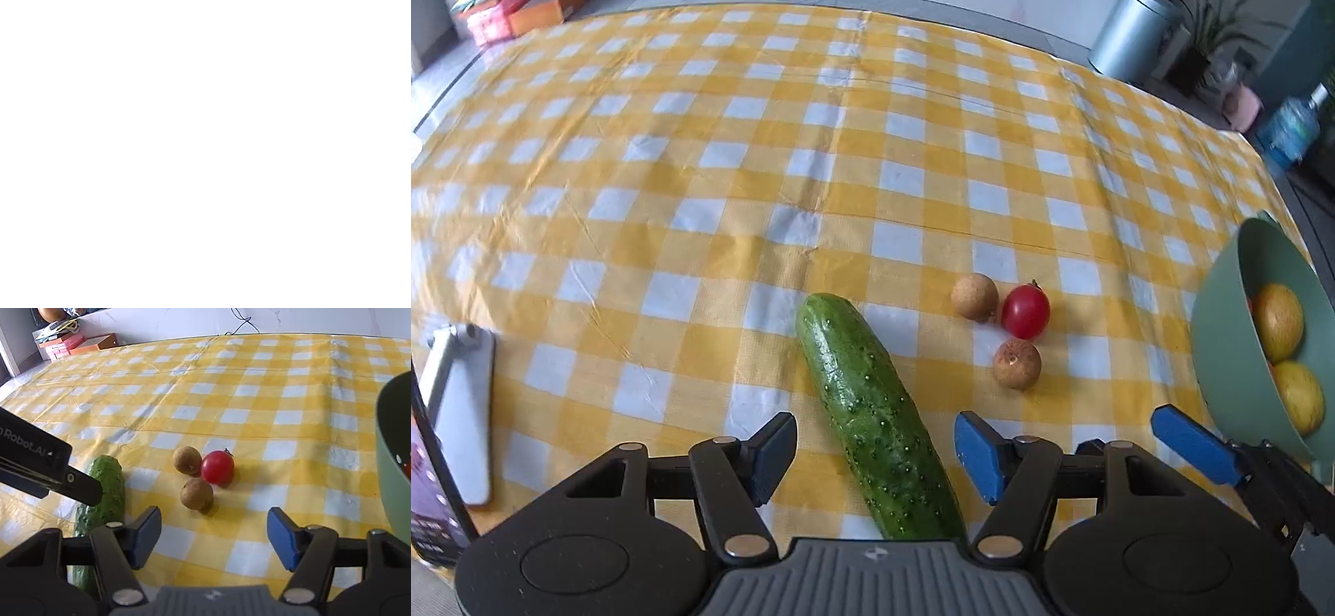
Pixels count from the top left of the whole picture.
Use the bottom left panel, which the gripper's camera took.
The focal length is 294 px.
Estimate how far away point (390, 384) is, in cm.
19.2
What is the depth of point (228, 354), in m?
0.471
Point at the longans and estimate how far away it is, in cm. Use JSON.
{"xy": [196, 493], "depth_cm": 22.7}
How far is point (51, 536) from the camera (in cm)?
7.7
